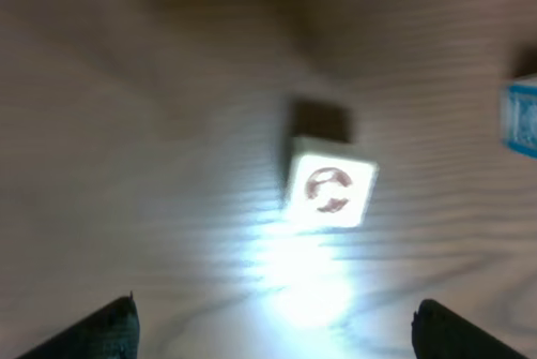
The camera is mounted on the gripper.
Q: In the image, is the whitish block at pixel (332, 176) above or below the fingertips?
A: above
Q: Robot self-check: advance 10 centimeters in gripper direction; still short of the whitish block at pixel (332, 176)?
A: no
